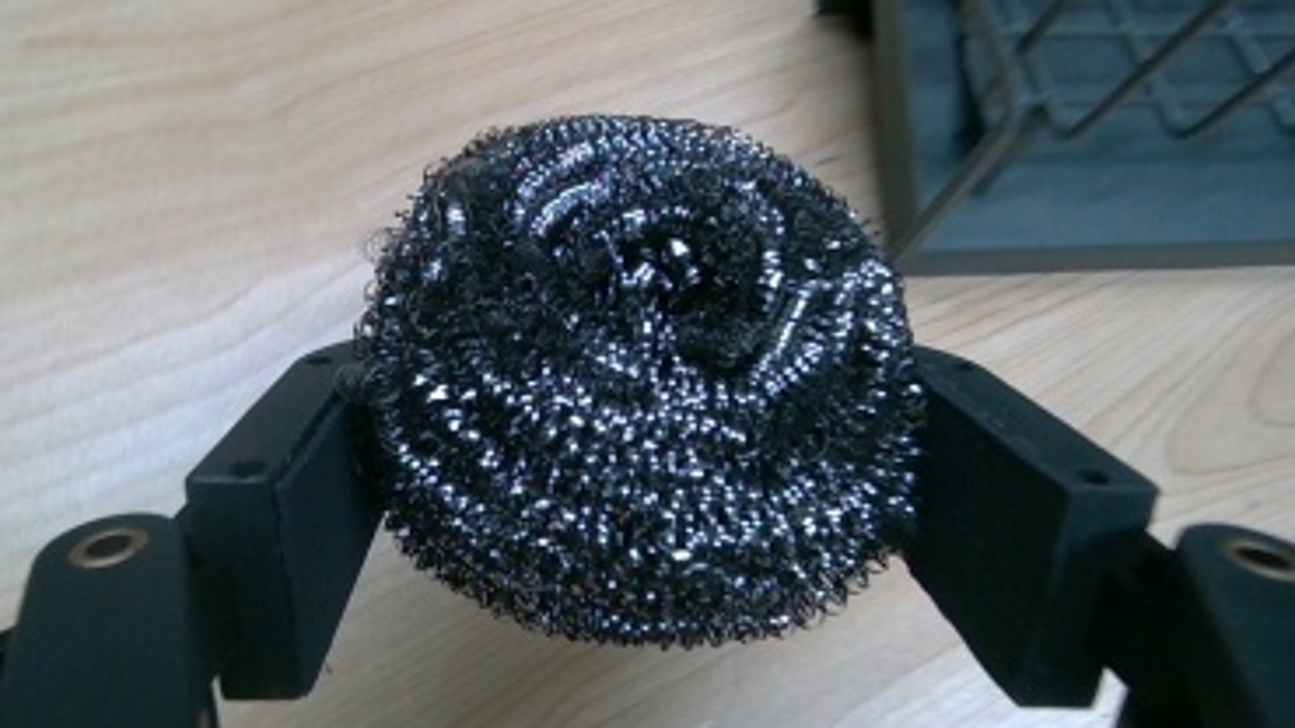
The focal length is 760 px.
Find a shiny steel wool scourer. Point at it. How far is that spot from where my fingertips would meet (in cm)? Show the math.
Where the fingertips would meet: at (618, 397), depth: about 11.4 cm
Shiny steel wool scourer: at (642, 393), depth: about 7.4 cm
Ahead = object depth - fingertip depth = 7.4 - 11.4 = -4.0 cm
Right of the fingertips: about -0.1 cm
Down from the fingertips: about -0.3 cm
Straight-line distance = sqrt(ahead^2 + right^2 + down^2) = sqrt((-4.0)^2 + (-0.1)^2 + (-0.3)^2) = 4.0 cm
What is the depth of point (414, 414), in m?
0.076
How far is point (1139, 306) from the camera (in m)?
0.200
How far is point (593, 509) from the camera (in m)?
0.071
